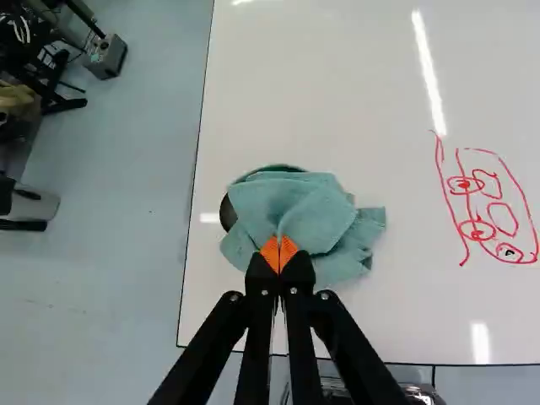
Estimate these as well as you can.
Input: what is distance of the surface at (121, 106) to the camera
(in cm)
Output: Roughly 162.5 centimeters.
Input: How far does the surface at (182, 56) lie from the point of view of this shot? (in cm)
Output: Somewhere near 158.7 centimeters.
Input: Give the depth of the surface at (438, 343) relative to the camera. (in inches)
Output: Somewhere near 7.7 inches.
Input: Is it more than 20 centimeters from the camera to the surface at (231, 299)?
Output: Nope
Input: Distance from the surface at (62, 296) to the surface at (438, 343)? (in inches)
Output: About 77.1 inches apart.
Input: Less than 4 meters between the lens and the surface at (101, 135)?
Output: Yep
